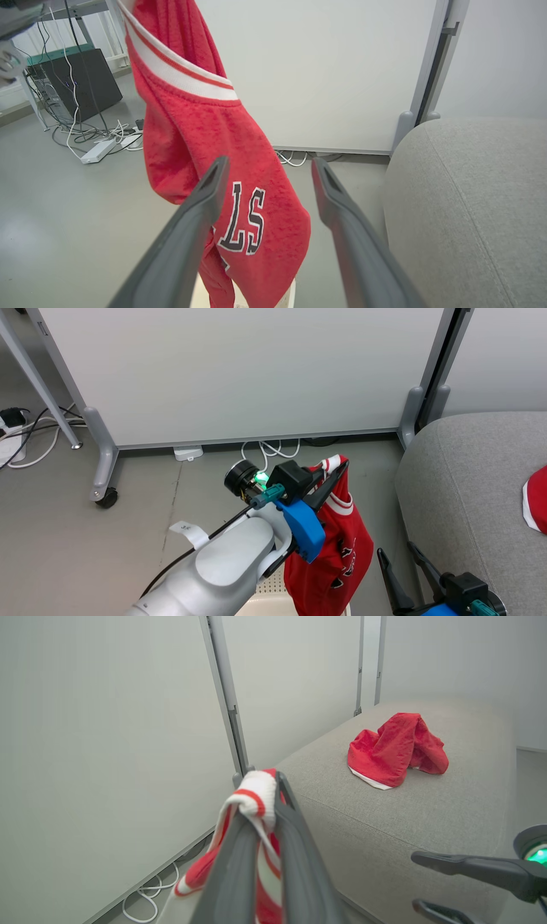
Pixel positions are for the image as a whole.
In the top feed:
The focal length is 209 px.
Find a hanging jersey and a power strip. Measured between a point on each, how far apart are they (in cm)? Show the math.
Hanging jersey: at (205, 128), depth ~ 13.2 cm
Power strip: at (97, 150), depth ~ 111.2 cm
Offset in the image plane ~ 91.0 cm
Depth offset = 111.2 - 13.2 = 98.0 cm
Total distance = sqrt(offset in the image plane**2 + depth offset**2) = sqrt(91.0**2 + 98.0**2) = 133.7 cm
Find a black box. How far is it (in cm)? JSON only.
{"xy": [81, 81], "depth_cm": 151.1}
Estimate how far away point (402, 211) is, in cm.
38.3
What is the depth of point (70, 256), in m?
0.624
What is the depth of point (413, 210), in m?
0.340
